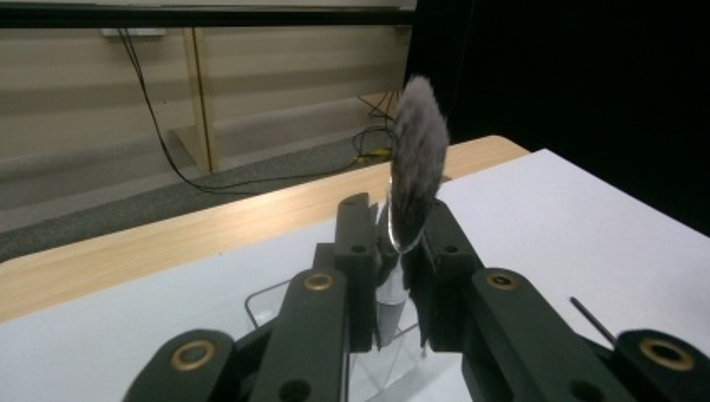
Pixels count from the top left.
Estimate depth: the spot at pixel (546, 133). Tell me briefly. Answer: 119.1 centimeters.
Estimate how far from the lens the spot at pixel (20, 87) is. Tell me briefly. Answer: Somewhere near 102.2 centimeters.
Which is closer: the spot at pixel (277, 272), the spot at pixel (672, 277)? Answer in a sentence. Answer: The spot at pixel (277, 272) is closest.
Quick one: depth of the spot at pixel (106, 72)? Tell me briefly. Answer: 112.4 centimeters, roughly.
Along the viewing direction, how far away is the spot at pixel (627, 123)? Tell me briefly. Answer: Roughly 96.7 centimeters from the viewpoint.
